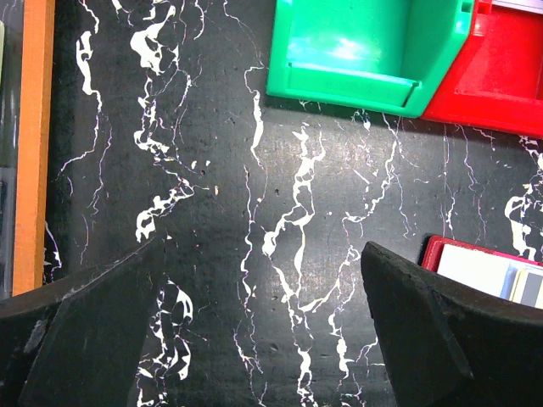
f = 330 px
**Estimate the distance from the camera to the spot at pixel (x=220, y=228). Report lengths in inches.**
11.1

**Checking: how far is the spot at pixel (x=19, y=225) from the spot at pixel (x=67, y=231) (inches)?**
1.4

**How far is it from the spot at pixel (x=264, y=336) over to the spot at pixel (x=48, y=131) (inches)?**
9.6

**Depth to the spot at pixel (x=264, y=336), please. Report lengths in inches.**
11.2

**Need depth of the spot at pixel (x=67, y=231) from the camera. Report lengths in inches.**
11.0

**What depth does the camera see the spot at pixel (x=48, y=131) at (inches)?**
10.2

